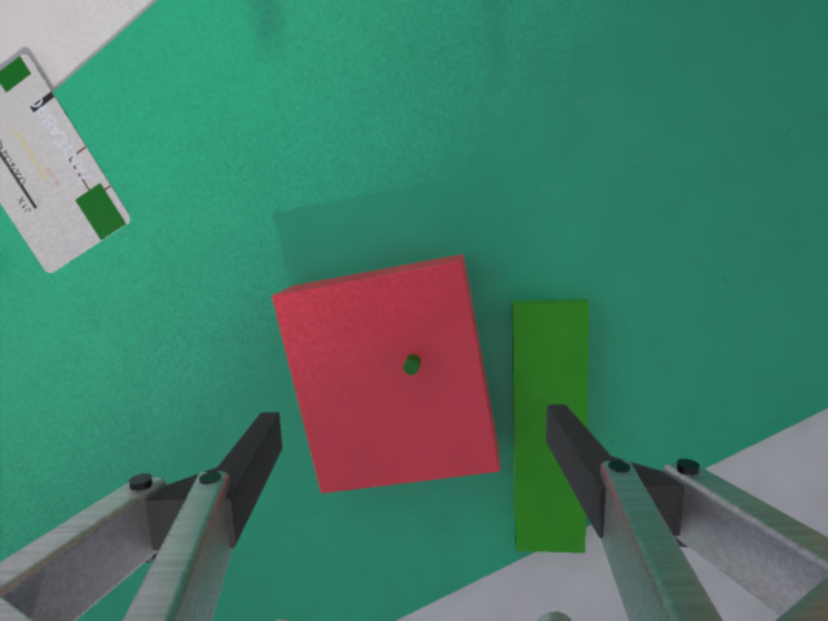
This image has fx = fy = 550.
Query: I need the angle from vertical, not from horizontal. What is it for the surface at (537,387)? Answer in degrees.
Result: 90 degrees
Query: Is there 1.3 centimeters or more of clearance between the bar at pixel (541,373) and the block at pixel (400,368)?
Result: No
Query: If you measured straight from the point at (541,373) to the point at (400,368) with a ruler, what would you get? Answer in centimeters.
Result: 6.3 centimeters
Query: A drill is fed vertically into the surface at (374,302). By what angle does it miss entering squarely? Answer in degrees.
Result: 0 degrees
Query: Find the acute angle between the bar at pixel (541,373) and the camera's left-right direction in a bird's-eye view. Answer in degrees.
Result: 87 degrees
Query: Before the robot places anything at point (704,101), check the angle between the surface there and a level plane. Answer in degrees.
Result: 0 degrees
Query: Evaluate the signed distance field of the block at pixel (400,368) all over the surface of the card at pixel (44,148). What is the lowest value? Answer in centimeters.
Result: 8.2 centimeters
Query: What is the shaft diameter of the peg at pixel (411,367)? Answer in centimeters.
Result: 0.6 centimeters
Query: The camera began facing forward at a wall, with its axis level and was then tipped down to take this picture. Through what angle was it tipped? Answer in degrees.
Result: 76 degrees
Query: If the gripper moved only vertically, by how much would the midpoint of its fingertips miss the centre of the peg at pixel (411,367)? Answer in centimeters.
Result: 0.8 centimeters
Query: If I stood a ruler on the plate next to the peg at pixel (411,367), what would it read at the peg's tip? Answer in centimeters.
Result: 0.9 centimeters
